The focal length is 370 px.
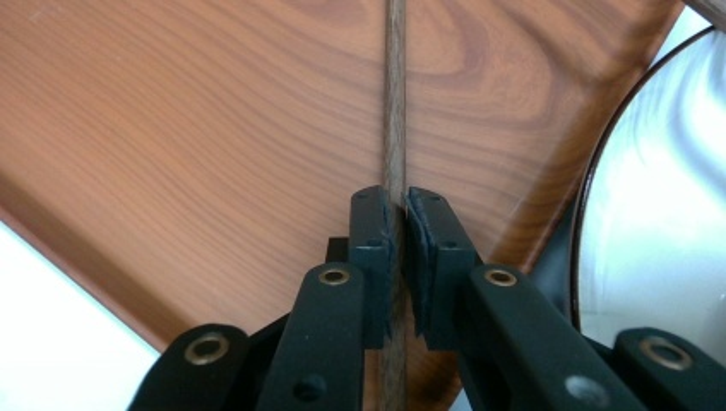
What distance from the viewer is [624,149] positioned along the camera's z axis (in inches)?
3.80

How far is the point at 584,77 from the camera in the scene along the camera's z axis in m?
0.127

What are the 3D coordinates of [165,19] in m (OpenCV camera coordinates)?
(-0.071, -0.067, 0.133)

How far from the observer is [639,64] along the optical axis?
12.4 centimetres

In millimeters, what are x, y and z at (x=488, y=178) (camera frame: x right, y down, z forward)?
(40, -8, 118)

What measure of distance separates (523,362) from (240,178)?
0.096 metres

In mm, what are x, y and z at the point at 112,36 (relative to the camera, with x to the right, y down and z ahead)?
(-89, -60, 131)

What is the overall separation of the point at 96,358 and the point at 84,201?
48mm

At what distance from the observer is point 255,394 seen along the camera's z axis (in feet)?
0.190

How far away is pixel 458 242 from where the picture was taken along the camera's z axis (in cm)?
7.4

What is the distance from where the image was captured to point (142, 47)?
0.426 feet

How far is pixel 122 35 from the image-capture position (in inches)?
5.16

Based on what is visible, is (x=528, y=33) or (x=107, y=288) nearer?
(x=107, y=288)

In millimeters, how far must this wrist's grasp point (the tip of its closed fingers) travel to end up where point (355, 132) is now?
34

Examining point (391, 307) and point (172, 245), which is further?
point (172, 245)

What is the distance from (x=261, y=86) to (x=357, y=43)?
37 mm

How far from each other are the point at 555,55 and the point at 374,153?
0.073m

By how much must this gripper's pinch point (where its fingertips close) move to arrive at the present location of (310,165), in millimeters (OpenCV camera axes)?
(-25, -19, 7)

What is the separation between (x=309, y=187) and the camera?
117 mm

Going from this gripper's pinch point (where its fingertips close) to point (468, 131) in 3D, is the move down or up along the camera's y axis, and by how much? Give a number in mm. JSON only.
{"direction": "up", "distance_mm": 31}

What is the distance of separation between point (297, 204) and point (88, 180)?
0.222ft

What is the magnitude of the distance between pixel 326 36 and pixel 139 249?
93 millimetres

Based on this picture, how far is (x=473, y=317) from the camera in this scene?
2.62 inches

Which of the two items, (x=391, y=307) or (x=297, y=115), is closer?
(x=391, y=307)

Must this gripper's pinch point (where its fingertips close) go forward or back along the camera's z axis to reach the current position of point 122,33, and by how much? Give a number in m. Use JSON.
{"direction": "forward", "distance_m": 0.019}
